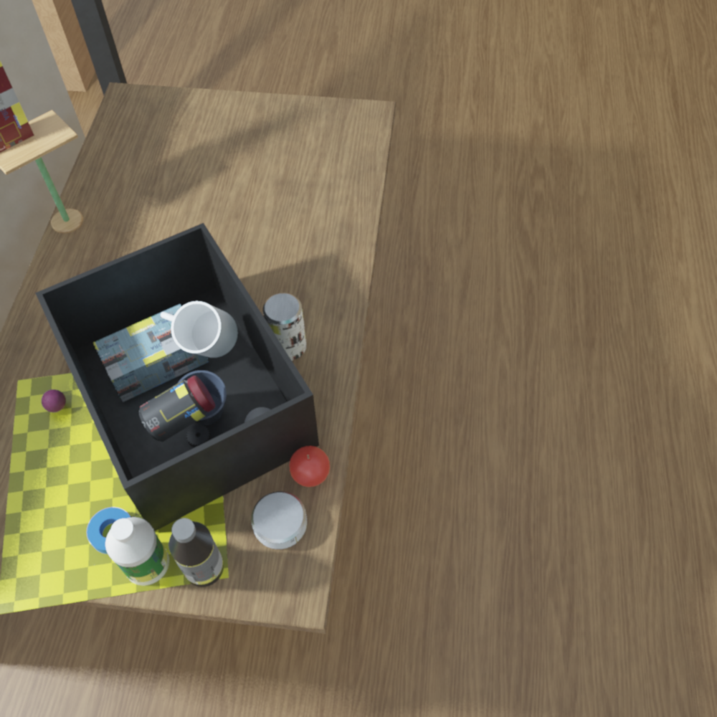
Comparing point (x=444, y=279) with the bottle at pixel (x=137, y=551), the object at greater depth is point (x=444, y=279).
The depth of point (x=288, y=323) is one hundred thirty-two centimetres.
The z-distance from the camera to the can at pixel (x=279, y=520) is one hundred twenty-two centimetres.
The camera is separated from point (x=619, y=254) by two hundred thirty-two centimetres.
Between point (x=51, y=44) and point (x=120, y=557), the one more in the foreground is point (x=120, y=557).
